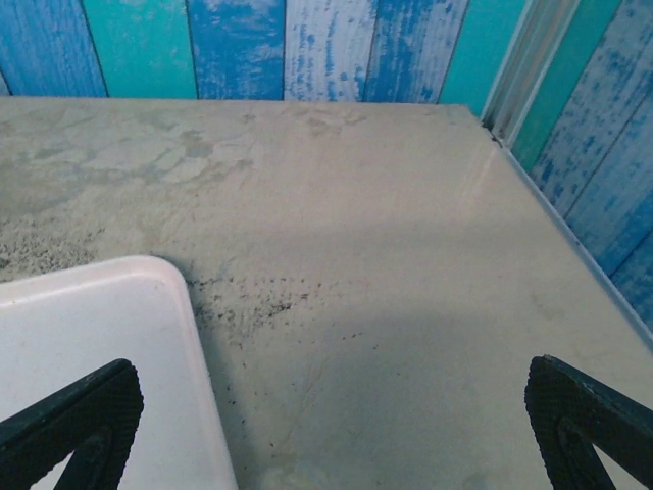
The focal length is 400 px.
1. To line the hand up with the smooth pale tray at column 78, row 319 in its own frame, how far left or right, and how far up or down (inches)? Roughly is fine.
6 inches to the left / 3 inches down
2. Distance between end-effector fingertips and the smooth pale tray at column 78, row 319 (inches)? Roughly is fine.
8 inches
